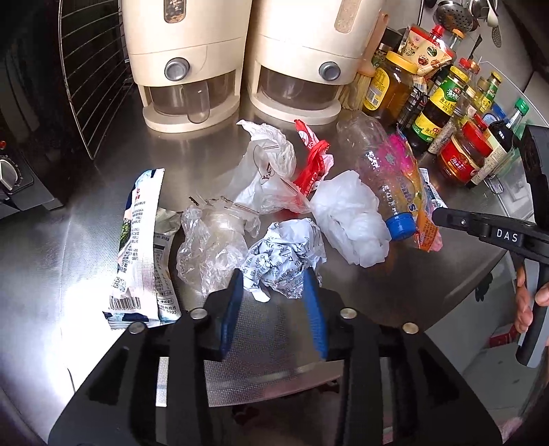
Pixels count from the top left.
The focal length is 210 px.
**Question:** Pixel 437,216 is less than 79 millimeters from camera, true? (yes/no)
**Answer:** No.

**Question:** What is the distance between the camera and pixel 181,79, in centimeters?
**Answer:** 16.6 centimeters.

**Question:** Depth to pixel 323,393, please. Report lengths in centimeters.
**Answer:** 12.4 centimeters.

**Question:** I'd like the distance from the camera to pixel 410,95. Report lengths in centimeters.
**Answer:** 27.0 centimeters.

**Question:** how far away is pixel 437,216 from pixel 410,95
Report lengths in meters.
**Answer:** 0.258 meters.

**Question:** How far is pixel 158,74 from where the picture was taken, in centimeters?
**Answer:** 15.8 centimeters.

